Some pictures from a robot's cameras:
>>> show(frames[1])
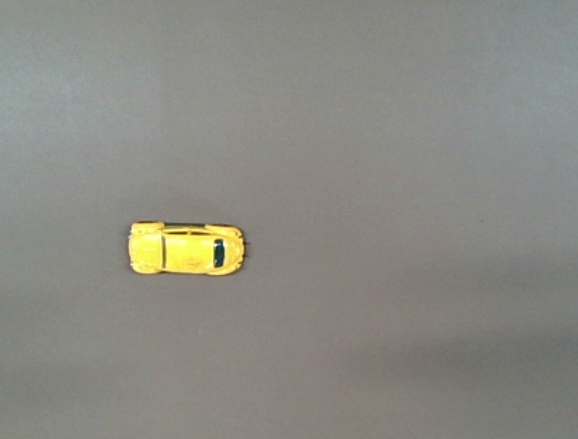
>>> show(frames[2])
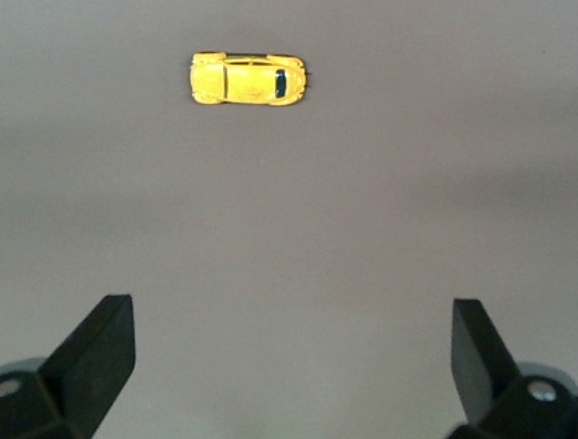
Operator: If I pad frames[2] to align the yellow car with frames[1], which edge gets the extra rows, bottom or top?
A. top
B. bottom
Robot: A
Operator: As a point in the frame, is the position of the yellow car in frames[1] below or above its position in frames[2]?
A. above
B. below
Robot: B
